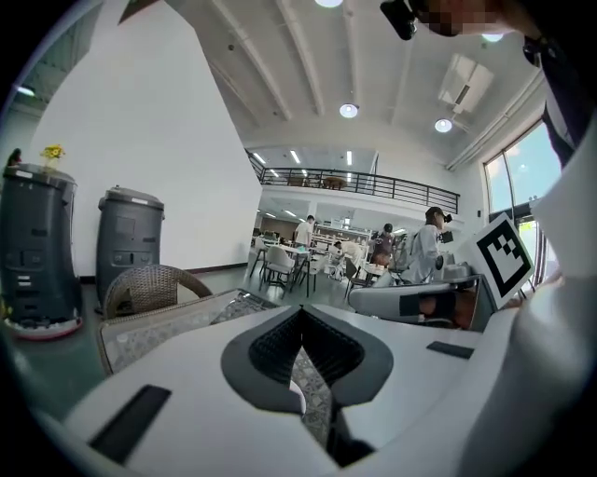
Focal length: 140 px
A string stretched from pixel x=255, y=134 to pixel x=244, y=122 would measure 0.73 meters.
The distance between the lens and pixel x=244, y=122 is 5.00 meters.
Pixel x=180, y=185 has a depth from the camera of 1.49 meters.
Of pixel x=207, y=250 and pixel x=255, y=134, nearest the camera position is pixel x=207, y=250.
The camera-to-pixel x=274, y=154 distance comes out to 6.49 meters.
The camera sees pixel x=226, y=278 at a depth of 2.23 meters.
